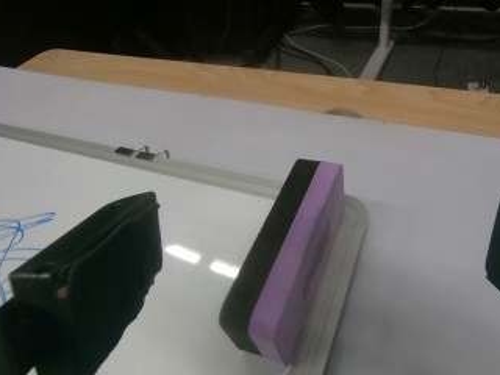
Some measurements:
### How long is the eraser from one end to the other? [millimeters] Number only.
110

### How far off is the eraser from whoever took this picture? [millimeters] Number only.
162

